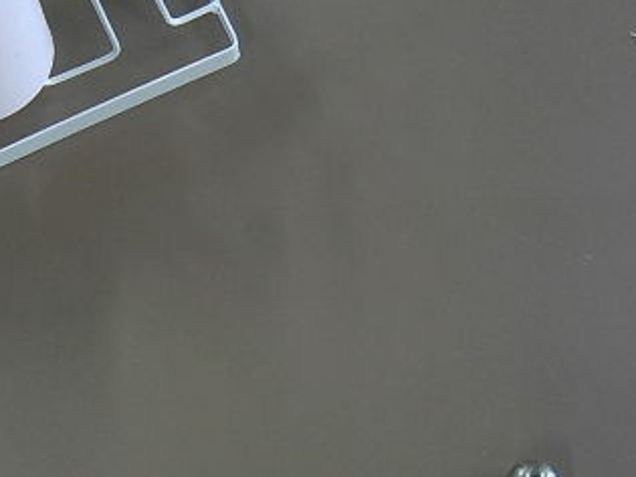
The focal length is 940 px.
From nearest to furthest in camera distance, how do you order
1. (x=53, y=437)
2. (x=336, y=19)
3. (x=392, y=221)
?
(x=53, y=437) < (x=392, y=221) < (x=336, y=19)

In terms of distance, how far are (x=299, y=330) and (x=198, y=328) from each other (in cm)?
5.0

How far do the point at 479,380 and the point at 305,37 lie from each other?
201 millimetres

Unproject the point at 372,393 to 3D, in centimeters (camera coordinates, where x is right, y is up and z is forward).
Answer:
(2.6, -7.5, 45.1)

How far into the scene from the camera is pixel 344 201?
479 mm

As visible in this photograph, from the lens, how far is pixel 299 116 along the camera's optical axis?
0.493 metres

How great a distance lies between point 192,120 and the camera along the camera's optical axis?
492 mm

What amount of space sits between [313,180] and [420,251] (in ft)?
0.214

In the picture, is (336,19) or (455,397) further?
(336,19)

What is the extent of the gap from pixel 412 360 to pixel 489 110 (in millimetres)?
138

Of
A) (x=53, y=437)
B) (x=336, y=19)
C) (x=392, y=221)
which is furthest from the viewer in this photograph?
(x=336, y=19)

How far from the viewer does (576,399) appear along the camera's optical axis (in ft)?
1.478

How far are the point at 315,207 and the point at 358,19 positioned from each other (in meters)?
0.106

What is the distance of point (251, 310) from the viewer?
0.462 metres

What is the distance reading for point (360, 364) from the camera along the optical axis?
0.455 metres

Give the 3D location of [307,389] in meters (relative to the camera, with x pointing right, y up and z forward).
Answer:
(-0.005, -0.073, 0.451)

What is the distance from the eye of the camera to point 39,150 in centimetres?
48.7

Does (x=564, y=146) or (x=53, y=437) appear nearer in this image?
(x=53, y=437)

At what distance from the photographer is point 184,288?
46.6 cm

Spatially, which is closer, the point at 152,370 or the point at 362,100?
the point at 152,370

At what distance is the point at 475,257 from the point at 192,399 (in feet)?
0.513

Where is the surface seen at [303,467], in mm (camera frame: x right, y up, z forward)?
(-7, -109, 440)

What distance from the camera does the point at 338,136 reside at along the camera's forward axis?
1.606 feet
